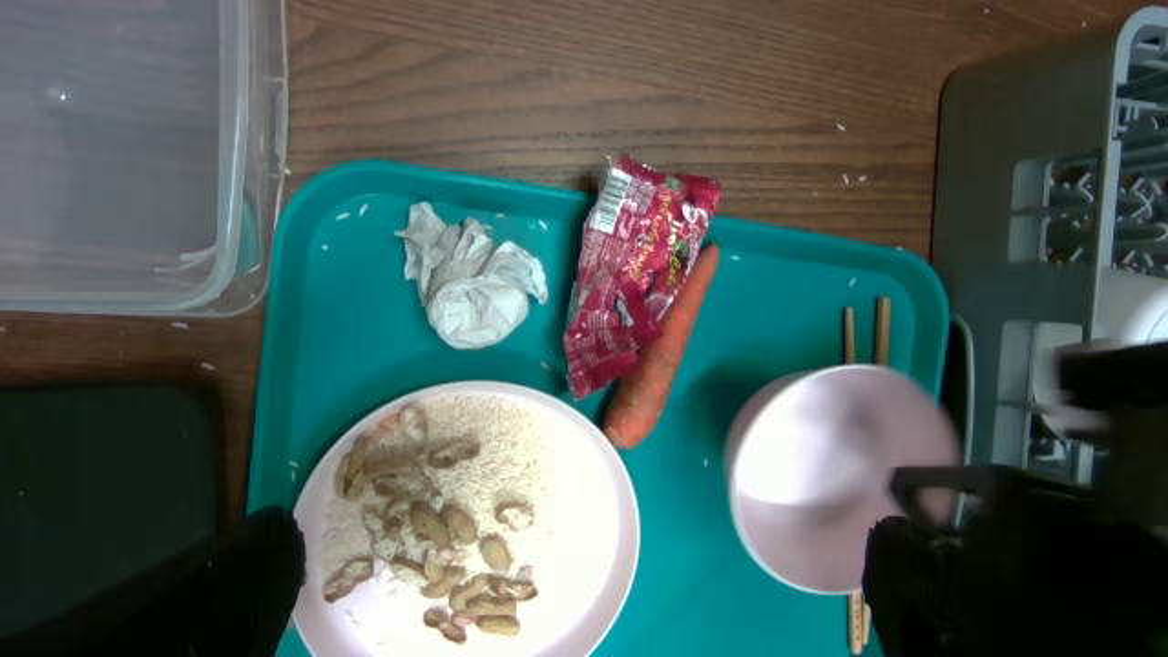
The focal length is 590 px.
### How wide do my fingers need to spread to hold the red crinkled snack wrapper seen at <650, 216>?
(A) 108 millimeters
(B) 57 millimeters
(B)

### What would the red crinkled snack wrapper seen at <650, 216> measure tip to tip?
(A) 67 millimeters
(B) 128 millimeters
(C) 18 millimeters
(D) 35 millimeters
(B)

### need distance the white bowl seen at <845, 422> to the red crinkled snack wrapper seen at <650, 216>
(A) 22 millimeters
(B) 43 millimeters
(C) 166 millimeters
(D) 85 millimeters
(C)

